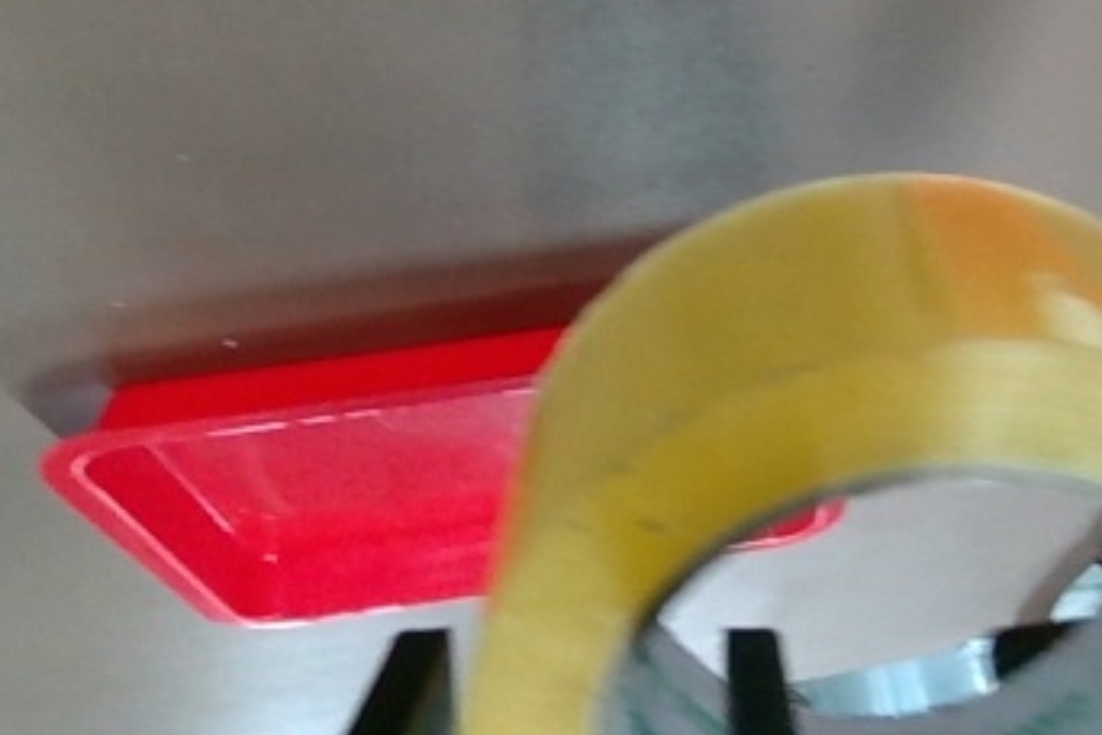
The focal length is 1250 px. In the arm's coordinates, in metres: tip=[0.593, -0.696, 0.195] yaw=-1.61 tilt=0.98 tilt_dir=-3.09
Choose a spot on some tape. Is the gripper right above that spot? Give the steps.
Tape: at (884, 333)
Spot straight below the gripper: (589, 699)
Gap right in the picture ~ 0.039 m
Gap up in the picture ~ 0.050 m
Picture right, in the arm's axes = (cos(yaw), sin(yaw)) = (cos(-1.61), sin(-1.61)) = (-0.039, -0.999)
Picture up, in the arm's axes = (-sin(yaw), cos(yaw)) = (0.999, -0.039)
Move = gap right * picture right + gap up * picture up = 0.039 * (-0.039, -0.999) + 0.050 * (0.999, -0.039) = (0.048, -0.041) m
Goal = tip + move = (0.593, -0.696) + (0.048, -0.041) = (0.641, -0.737) m
Length of the move = sqrt(0.048**2 + (-0.041)**2) = 0.063 m
Lined up (within 0.02 m)? 0.063 >= 0.02, so no
